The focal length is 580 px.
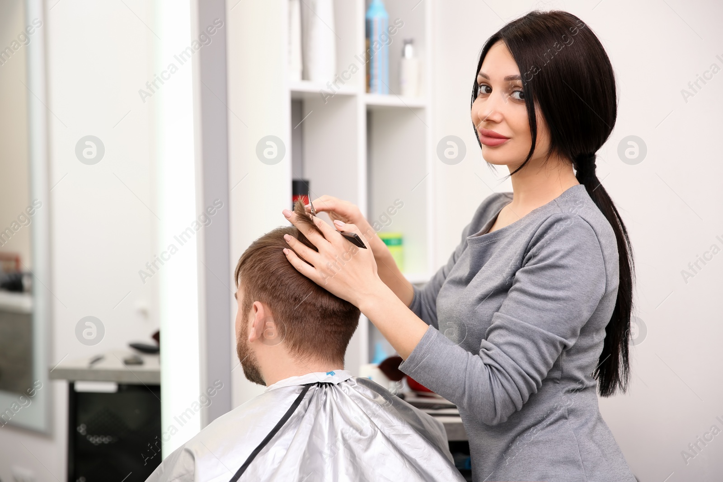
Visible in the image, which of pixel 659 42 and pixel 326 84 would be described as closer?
pixel 659 42

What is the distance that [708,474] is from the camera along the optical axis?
5.21 ft

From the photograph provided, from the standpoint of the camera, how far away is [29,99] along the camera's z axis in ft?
4.71

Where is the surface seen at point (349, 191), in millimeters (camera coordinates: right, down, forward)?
(-42, -180, 2125)

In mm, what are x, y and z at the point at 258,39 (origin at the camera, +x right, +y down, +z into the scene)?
(-341, -667, 1934)

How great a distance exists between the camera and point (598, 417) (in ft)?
3.71

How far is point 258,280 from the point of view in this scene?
1268 mm

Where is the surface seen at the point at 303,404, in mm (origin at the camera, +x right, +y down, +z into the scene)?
(-118, 333, 1190)

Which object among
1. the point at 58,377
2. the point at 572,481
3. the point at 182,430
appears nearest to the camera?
the point at 572,481

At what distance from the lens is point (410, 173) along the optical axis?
232 centimetres

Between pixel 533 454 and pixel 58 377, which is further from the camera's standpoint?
pixel 58 377

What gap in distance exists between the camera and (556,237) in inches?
40.9

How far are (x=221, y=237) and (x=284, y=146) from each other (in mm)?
421

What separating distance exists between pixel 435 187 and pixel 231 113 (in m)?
0.85

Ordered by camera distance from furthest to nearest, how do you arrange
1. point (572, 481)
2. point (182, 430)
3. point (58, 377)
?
1. point (182, 430)
2. point (58, 377)
3. point (572, 481)

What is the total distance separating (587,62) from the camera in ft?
3.54

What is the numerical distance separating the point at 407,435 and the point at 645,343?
2.93 ft

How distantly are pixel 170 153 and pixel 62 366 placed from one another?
0.69 meters

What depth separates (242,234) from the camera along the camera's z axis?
6.69 ft

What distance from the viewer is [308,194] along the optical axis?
6.99ft

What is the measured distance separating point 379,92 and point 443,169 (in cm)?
40

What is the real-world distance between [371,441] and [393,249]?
120 cm

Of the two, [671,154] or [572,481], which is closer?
[572,481]
